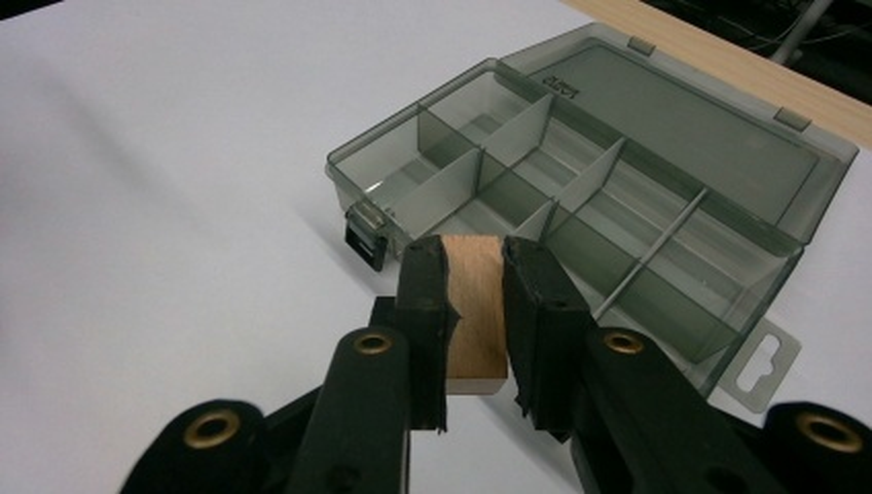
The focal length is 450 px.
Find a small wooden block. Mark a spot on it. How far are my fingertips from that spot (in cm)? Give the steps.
Where the fingertips would meet: pixel (470, 272), depth ≈ 11.2 cm
Small wooden block: pixel (474, 299), depth ≈ 9.5 cm
Ahead = object depth - fingertip depth = 9.5 - 11.2 = -1.7 cm
Right of the fingertips ≈ -0.1 cm
Down from the fingertips ≈ 0.5 cm
Distance = √(ahead² + right² + down²) = √((-1.7)² + (-0.1)² + 0.5²) = 1.8 cm
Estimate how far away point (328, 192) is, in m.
0.266
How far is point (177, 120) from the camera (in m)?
0.296
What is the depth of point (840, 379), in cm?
21.2
